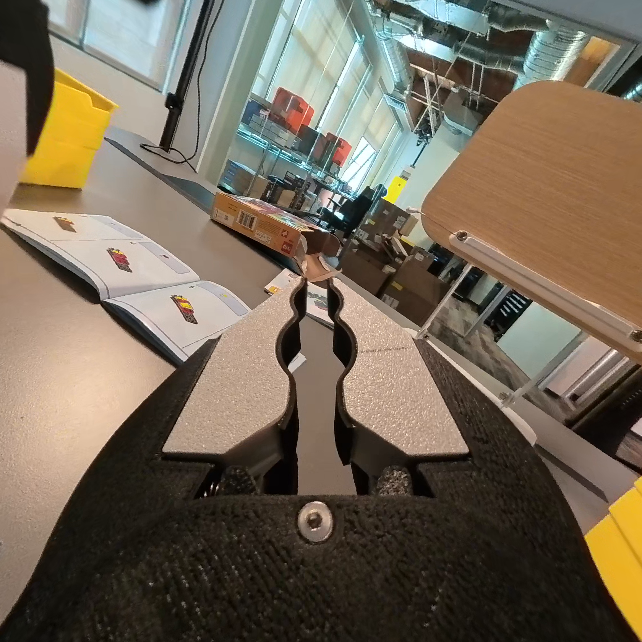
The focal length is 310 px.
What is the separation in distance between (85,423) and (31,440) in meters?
0.019

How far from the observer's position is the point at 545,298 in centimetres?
33.3

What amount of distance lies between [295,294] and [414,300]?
2.802m

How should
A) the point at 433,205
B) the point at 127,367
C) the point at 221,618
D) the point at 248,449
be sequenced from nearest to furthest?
1. the point at 221,618
2. the point at 248,449
3. the point at 127,367
4. the point at 433,205

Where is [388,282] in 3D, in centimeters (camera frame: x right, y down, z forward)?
(64.3, -38.1, 289.5)

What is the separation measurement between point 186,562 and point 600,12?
126.32 inches

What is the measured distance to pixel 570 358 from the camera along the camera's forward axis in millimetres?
3431

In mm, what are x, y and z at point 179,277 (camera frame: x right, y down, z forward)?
(-134, -44, 291)

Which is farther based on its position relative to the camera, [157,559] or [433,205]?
[433,205]

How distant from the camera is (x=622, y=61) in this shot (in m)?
1.954

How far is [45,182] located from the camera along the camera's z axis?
12.29 inches

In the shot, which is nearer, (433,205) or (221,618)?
(221,618)

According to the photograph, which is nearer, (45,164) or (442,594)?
(442,594)

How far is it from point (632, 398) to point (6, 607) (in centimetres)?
281.9

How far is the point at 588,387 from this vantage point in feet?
12.525

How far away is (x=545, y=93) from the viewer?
0.365 m

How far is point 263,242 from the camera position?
1.548 ft

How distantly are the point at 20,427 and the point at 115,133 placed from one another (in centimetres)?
74.1

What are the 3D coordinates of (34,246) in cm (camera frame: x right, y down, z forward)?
(-21.7, -5.8, 23.0)

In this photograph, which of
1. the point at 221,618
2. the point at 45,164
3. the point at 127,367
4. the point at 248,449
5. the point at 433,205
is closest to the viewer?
the point at 221,618

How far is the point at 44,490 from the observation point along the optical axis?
124mm

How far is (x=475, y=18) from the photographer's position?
2.749 m

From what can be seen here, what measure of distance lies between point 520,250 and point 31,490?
44.1 centimetres
